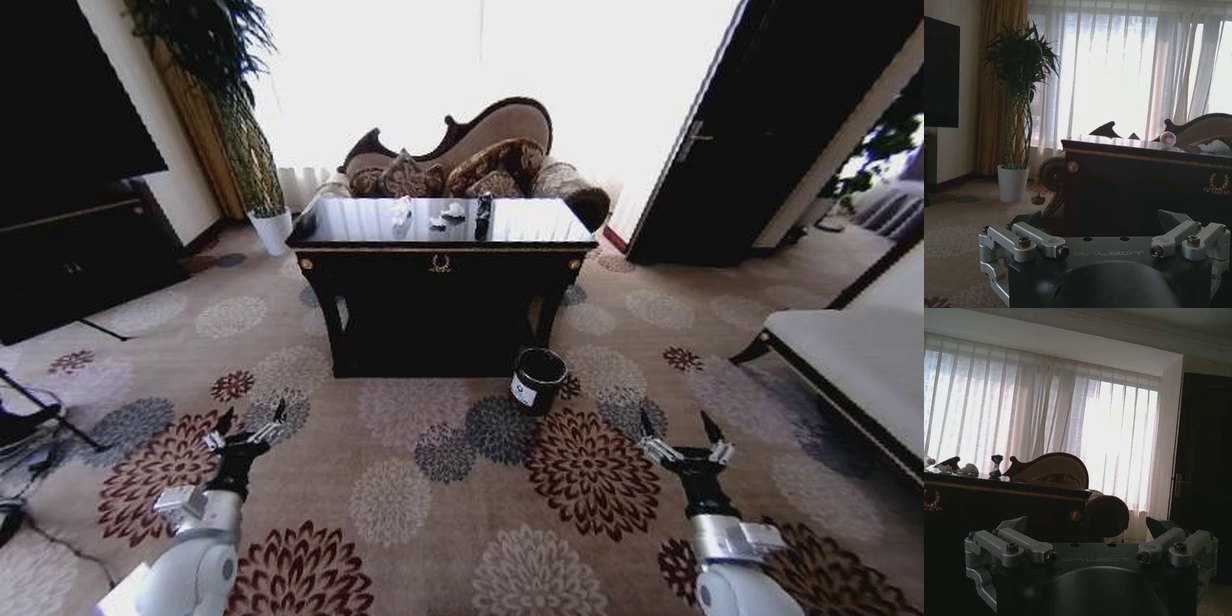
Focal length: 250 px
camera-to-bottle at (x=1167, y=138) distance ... 107 centimetres
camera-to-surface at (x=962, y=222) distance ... 200 centimetres
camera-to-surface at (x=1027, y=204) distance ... 252 centimetres
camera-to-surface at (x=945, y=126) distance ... 240 centimetres
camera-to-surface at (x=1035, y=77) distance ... 250 centimetres
